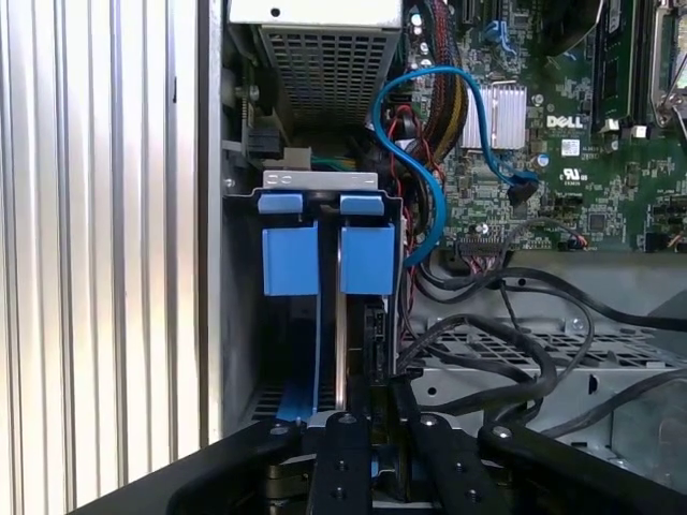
- depth of the blue strip at [301, 381]: 0.253m.
- depth of the spot at pixel [91, 295]: 0.312m.
- depth of the spot at pixel [410, 117]: 0.268m.
- depth of the spot at pixel [467, 379]: 0.229m.
- depth of the spot at pixel [451, 249]: 0.305m.
- depth of the spot at pixel [519, 84]: 0.298m.
- how much farther the spot at pixel [536, 296] is than the spot at pixel [353, 267]: 0.156m.
- 3D dist the spot at pixel [467, 379] to the blue strip at [301, 381]: 0.096m.
